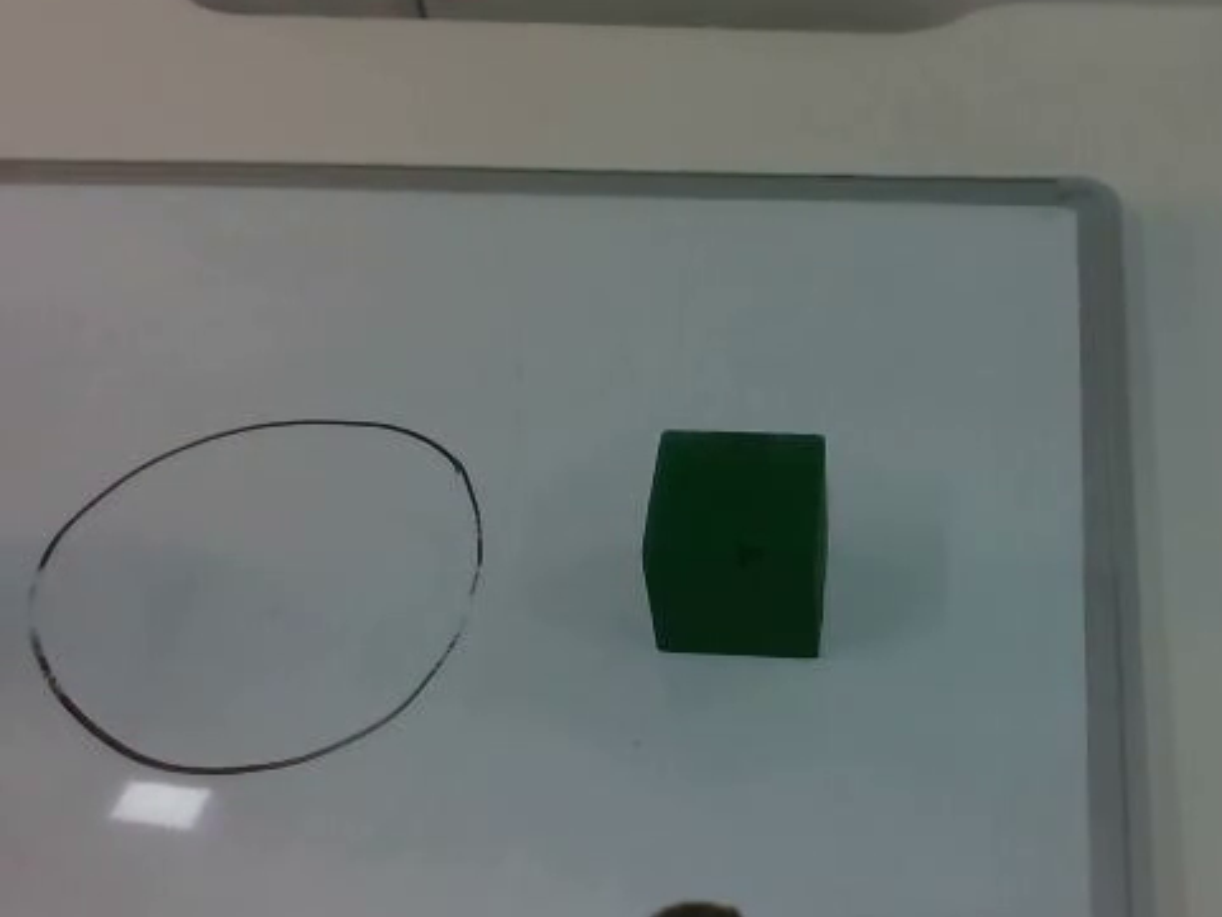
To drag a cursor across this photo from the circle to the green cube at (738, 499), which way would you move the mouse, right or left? right
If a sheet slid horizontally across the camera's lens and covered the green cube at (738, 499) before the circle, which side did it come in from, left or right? right
